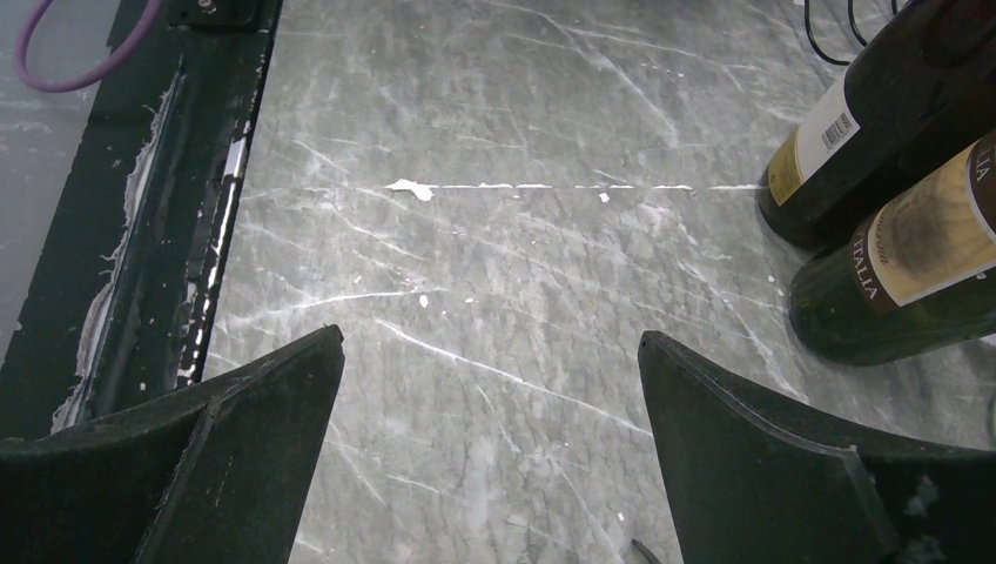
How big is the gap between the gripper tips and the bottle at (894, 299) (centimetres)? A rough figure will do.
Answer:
21 centimeters
